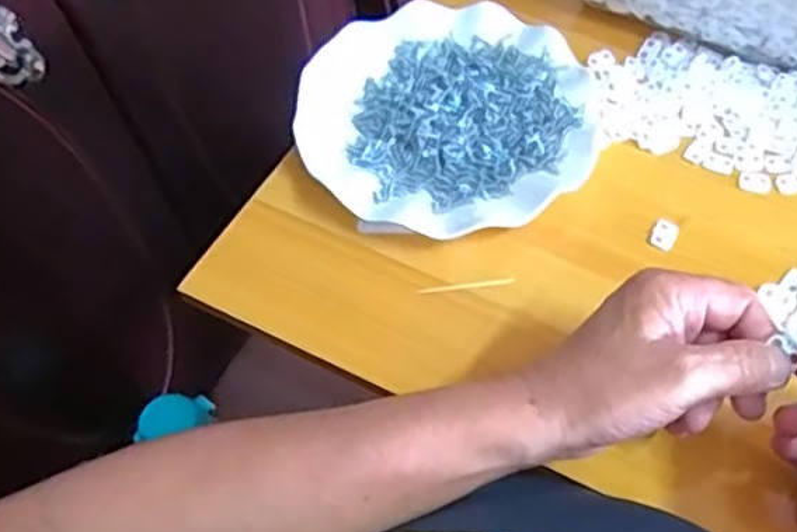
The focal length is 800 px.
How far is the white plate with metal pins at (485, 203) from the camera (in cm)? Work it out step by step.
Endpoints: (293, 120), (596, 120)
Physical span ~ 19.3 cm
Span in pixels = 596 - 293 = 303 px
Distance from the camera = focal length * physical span / span in pixels = 800 * 19.3 / 303 = 51.0 cm
